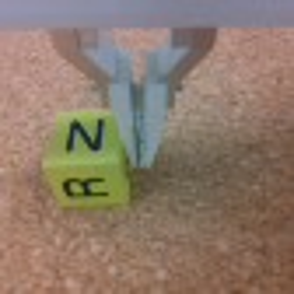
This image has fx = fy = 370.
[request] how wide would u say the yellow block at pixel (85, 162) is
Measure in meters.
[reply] 0.036 m
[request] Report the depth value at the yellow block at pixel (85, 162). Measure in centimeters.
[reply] It's roughly 17.1 cm from the lens.
